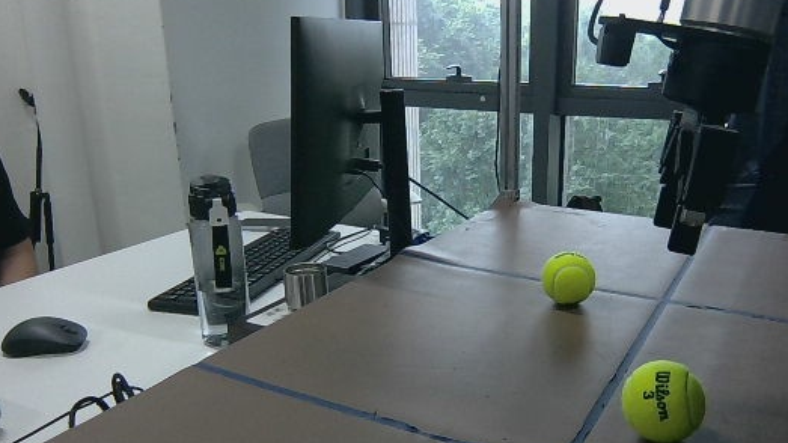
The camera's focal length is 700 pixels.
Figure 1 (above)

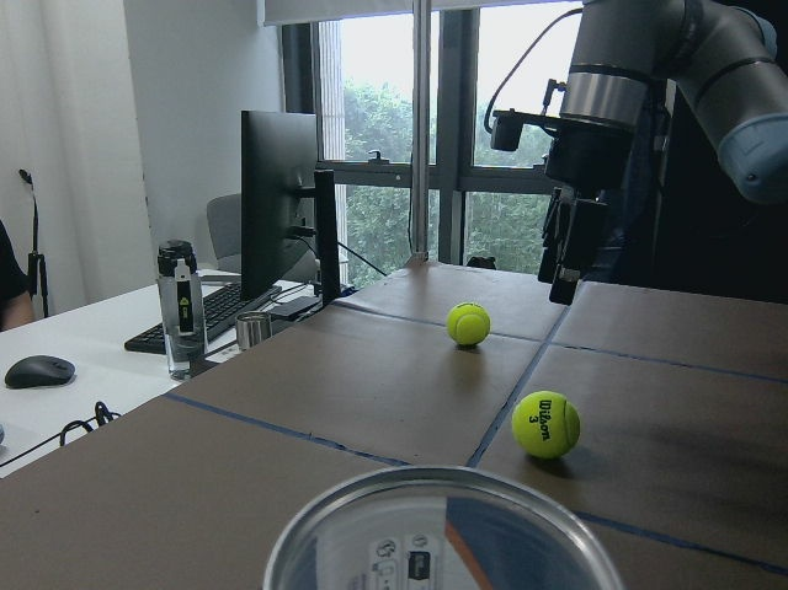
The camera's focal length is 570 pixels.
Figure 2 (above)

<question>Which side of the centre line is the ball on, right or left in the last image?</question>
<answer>right</answer>
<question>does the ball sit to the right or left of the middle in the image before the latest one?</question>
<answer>right</answer>
